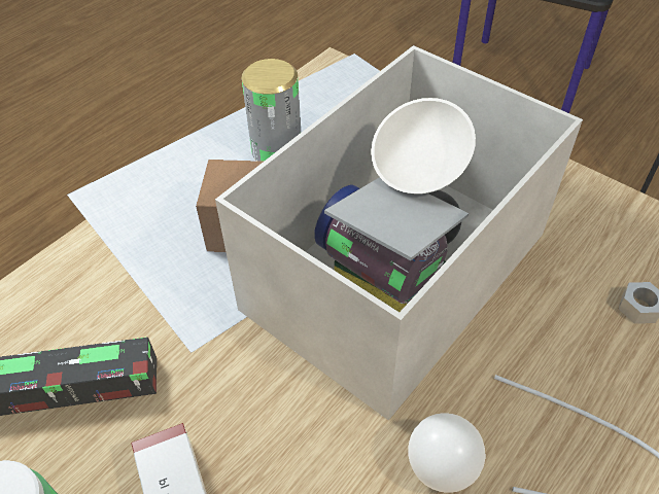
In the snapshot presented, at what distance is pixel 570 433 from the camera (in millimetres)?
628

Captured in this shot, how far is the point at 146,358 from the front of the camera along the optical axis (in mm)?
638

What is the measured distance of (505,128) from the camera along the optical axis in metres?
0.72

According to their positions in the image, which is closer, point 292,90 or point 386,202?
point 386,202

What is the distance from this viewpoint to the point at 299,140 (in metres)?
0.64

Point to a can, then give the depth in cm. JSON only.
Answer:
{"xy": [271, 106], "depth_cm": 78.4}

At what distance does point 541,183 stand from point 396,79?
0.650ft

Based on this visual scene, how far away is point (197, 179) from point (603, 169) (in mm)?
1637

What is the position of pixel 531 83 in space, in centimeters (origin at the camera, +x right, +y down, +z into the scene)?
(71.9, -58.0, 240.0)

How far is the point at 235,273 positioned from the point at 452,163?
24.1cm

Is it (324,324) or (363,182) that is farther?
(363,182)

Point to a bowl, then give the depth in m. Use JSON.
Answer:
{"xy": [423, 145], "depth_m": 0.686}

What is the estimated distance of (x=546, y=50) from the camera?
2527 millimetres

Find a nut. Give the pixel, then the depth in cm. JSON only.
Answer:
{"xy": [636, 309], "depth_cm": 69.2}

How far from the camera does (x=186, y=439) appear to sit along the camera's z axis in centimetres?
58.7

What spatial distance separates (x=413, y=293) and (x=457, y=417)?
12.4 cm

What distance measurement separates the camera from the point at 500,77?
2.42 meters

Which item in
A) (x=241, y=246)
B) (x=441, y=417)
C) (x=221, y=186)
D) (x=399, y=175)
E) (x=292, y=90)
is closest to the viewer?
(x=441, y=417)

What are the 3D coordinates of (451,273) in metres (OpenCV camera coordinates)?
(0.100, 0.022, 0.555)

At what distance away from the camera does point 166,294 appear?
73.6 cm

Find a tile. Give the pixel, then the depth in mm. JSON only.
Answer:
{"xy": [396, 217], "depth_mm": 626}
